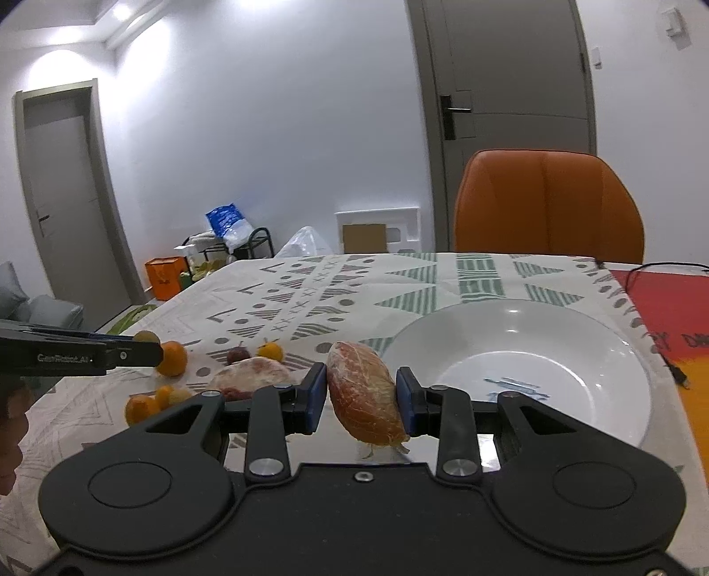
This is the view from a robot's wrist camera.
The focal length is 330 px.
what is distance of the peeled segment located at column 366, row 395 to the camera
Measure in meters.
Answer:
Roughly 0.115m.
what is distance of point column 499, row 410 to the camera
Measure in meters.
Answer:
Roughly 0.083m.
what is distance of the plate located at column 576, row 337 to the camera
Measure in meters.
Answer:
Roughly 0.246m.
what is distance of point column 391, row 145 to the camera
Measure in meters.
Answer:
Roughly 1.610m.
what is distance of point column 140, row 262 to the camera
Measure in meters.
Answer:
Roughly 2.433m.
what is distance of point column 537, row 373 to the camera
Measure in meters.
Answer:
Roughly 0.247m.
